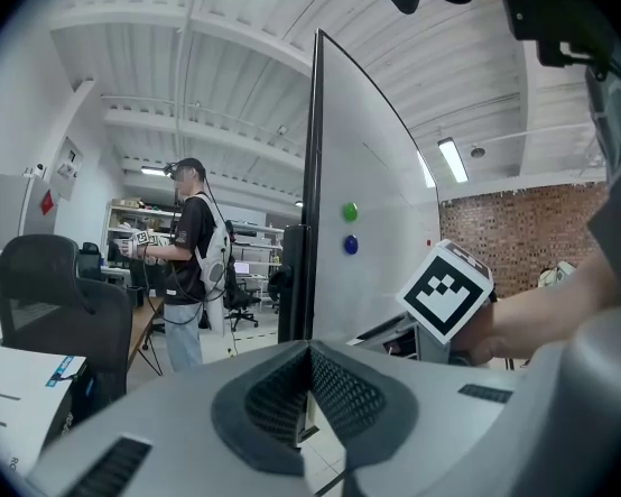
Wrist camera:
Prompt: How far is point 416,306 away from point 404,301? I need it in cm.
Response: Around 1.3 cm.

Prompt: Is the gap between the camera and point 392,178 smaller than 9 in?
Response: No.

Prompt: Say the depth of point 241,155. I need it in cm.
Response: Around 295.7 cm.

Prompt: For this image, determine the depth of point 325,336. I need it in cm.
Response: Around 22.4 cm.

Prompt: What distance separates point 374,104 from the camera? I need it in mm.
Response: Around 406 mm.

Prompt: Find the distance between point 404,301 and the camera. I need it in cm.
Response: Around 14.6 cm.

